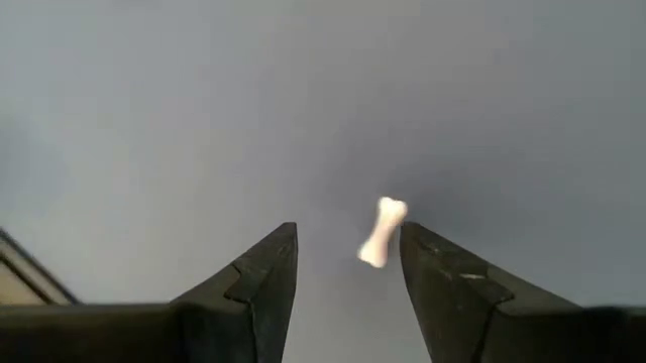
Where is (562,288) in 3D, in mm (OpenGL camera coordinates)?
(84, -38, -113)

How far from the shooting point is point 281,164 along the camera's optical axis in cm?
13.4

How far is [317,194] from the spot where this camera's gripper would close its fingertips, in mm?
29

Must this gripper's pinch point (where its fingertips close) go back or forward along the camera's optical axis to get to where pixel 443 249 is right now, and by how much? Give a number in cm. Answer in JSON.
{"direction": "back", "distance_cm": 2.7}

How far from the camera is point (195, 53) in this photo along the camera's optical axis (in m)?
0.137

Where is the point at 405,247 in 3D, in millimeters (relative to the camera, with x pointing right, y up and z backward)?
(28, -22, -108)

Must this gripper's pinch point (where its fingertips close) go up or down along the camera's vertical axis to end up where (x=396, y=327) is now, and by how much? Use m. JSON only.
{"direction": "down", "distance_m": 0.041}

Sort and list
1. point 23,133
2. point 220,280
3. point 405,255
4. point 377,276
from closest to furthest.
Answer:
point 220,280 → point 405,255 → point 377,276 → point 23,133

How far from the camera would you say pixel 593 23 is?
9.8 cm

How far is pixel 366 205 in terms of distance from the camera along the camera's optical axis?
0.417 ft

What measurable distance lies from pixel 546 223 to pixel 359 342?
0.278 ft

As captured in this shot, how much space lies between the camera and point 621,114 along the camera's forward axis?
0.100 metres

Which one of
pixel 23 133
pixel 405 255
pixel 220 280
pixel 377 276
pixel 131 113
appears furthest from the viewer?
pixel 23 133

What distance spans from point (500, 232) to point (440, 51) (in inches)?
2.59

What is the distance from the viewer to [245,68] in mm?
131

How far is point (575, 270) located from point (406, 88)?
85 millimetres

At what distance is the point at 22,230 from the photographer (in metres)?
0.187

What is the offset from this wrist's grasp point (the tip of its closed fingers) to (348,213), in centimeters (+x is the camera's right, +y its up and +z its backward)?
(0.0, 0.6, -2.0)

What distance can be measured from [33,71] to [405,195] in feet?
0.622

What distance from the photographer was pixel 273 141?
13.3cm

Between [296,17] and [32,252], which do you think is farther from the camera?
[32,252]

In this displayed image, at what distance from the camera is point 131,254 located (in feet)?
0.543

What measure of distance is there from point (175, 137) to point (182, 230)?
0.043 meters

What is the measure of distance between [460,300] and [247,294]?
4.7 cm

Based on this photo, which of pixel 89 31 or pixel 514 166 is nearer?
pixel 514 166

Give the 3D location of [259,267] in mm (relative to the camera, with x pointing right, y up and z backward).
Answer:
(-13, -19, -71)

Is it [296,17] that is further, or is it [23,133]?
[23,133]
